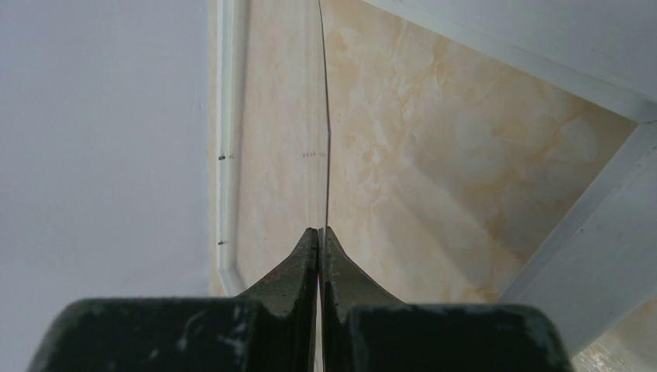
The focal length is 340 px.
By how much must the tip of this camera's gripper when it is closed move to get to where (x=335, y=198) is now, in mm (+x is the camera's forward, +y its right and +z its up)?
(77, 9, 14)

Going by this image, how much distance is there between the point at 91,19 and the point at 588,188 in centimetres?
51.2

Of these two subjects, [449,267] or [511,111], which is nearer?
[511,111]

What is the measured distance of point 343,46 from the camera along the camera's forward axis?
0.627 feet

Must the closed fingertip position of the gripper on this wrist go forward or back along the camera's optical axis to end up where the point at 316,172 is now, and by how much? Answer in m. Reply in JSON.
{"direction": "forward", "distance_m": 0.095}

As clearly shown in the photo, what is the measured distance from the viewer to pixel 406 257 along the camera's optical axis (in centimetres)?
17.3

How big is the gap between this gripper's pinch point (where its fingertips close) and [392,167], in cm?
5.3

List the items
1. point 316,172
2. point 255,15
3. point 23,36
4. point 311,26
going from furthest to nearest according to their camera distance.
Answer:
1. point 23,36
2. point 255,15
3. point 316,172
4. point 311,26

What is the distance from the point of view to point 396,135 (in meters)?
0.17

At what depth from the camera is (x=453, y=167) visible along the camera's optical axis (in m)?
0.14

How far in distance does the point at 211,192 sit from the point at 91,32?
29.4 cm

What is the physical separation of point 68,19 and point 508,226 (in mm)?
503

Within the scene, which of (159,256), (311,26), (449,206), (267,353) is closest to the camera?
(267,353)

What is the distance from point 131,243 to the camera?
640 mm

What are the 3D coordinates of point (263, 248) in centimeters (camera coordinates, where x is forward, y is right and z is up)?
(37.7, -7.3, -6.8)

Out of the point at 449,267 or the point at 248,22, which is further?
the point at 248,22

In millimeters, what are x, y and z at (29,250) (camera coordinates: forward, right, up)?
(551, -498, -104)

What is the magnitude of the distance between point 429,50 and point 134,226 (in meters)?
0.64

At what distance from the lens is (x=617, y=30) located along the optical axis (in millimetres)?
83

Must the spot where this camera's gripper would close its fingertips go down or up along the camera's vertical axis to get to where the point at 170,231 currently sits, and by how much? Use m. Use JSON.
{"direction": "down", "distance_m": 0.065}

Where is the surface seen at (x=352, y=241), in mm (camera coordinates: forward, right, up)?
(216, 15, -34)

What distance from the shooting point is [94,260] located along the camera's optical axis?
62.5 cm

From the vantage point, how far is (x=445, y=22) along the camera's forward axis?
128 mm

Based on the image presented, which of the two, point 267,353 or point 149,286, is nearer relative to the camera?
point 267,353

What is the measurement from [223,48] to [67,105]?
0.29 metres

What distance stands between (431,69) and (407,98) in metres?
0.02

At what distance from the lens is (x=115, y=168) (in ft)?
1.74
